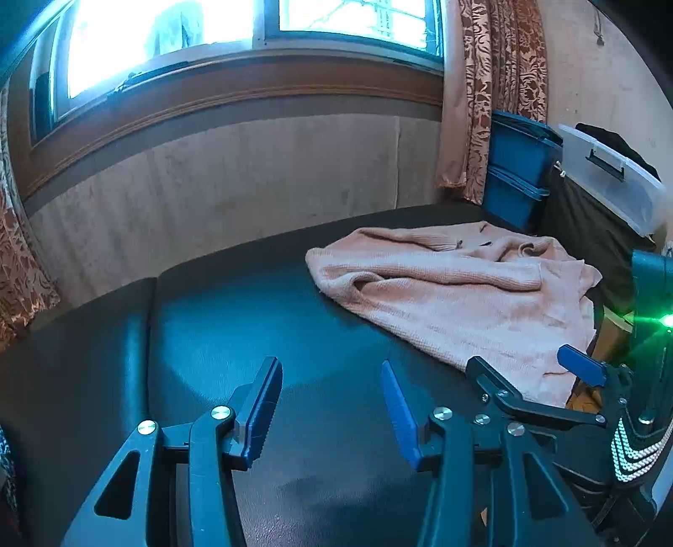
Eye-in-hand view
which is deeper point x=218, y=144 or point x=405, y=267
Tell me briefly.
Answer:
Probably point x=218, y=144.
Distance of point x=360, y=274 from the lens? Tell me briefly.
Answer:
Somewhere near 301 millimetres.
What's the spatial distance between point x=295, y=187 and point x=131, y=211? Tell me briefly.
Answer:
430 millimetres
